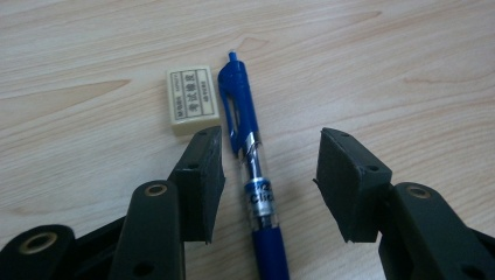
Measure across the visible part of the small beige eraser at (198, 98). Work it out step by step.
Real span ≈ 2.1 cm
Edges: (169, 103), (215, 96)
Span in pixels = sqrt((215 - 169)^2 + (103 - 96)^2) = 47 px
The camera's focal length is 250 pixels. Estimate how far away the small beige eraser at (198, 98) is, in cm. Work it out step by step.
Distance from the camera = focal length * real span / span in pixels = 250 * 2.1 / 47 = 11.2 cm
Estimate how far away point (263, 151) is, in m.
0.117
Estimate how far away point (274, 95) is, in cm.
14.0
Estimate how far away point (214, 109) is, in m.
0.117
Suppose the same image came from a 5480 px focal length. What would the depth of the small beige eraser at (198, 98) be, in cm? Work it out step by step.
Distance from the camera = focal length * real span / span in pixels = 5480 * 2.1 / 47 = 244.9 cm
